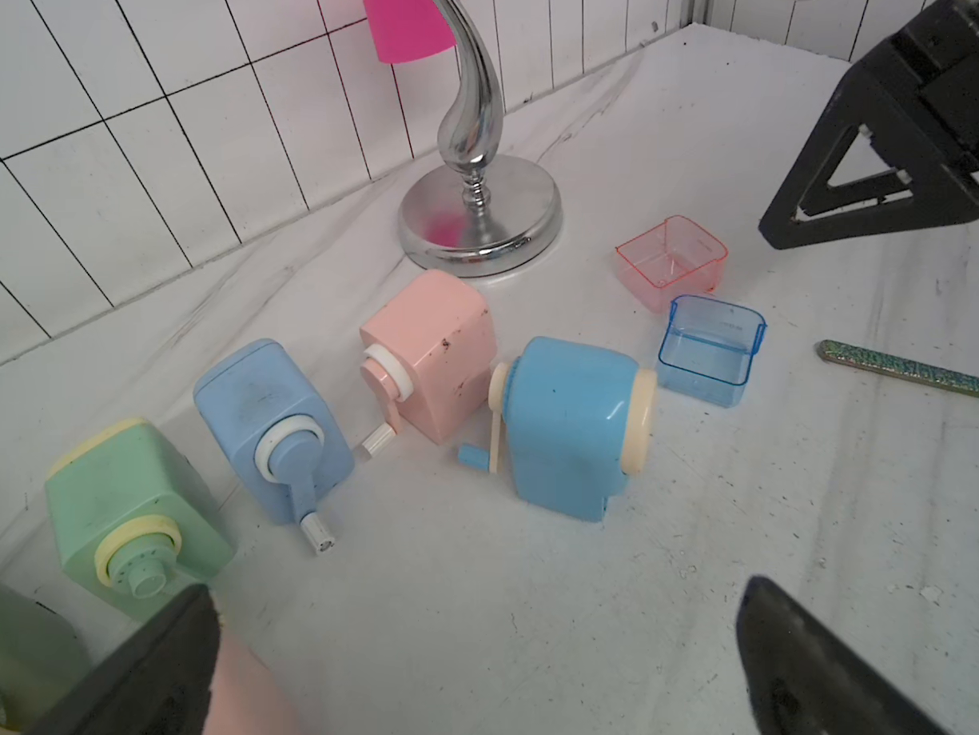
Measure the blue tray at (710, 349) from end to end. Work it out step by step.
Physical size ≈ 6.4 cm
Endpoints: (694, 398), (722, 301)
Apparent size = √((722 - 694)² + (398 - 301)²) = 101 px
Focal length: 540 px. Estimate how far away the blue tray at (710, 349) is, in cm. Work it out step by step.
Depth = focal length × physical size / apparent size = 540 × 6.4 / 101 = 34.2 cm
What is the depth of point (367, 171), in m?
0.588
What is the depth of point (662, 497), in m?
0.289
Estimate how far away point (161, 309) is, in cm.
45.8
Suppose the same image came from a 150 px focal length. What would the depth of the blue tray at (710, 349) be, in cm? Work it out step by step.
Depth = focal length × physical size / apparent size = 150 × 6.4 / 101 = 9.5 cm
